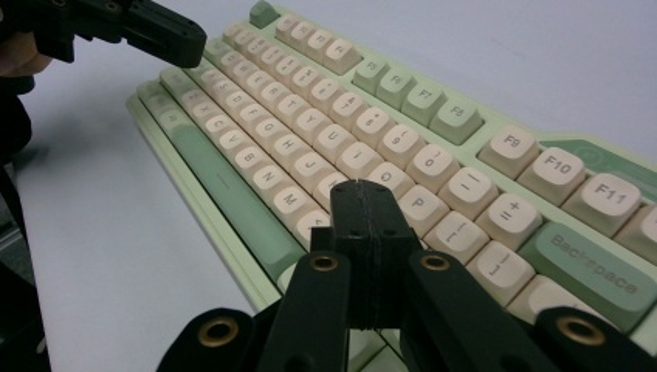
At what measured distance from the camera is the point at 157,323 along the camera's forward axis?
0.16m

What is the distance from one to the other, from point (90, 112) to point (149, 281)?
0.622 ft

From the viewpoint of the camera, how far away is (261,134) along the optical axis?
0.600 ft

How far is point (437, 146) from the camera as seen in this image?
148 millimetres

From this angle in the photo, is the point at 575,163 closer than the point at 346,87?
Yes

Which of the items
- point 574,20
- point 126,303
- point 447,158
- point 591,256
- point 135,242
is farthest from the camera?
point 574,20

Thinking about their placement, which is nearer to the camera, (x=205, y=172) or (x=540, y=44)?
(x=205, y=172)

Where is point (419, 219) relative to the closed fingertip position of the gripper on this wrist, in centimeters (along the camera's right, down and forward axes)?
(2.8, 0.7, 2.3)

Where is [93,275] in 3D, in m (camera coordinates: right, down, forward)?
(-0.129, 0.050, 0.185)

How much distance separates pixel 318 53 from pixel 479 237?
0.15 m

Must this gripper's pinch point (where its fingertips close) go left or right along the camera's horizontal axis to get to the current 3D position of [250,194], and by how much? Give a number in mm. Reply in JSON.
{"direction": "left", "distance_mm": 46}

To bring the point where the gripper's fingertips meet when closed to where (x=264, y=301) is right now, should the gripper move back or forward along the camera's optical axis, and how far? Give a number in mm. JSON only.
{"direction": "forward", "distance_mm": 22}

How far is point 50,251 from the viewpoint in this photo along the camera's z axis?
0.658ft

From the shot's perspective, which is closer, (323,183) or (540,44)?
(323,183)

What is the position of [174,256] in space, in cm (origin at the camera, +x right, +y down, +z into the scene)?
(-8.3, 3.8, 18.2)

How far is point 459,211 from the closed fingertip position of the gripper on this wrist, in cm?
5.0

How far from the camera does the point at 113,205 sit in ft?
0.70

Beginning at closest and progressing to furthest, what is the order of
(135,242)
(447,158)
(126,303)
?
(447,158)
(126,303)
(135,242)

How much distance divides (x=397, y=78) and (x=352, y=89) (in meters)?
0.03

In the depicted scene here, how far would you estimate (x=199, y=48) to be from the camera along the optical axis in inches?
7.61

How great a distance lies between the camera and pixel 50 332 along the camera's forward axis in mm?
169

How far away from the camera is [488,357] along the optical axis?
46mm

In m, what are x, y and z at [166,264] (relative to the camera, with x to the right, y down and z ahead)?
(-0.086, 0.042, 0.180)

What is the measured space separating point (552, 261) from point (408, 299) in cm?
7.4

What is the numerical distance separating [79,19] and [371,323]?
20.8 centimetres

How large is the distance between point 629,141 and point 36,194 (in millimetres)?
366

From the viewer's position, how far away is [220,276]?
0.17m
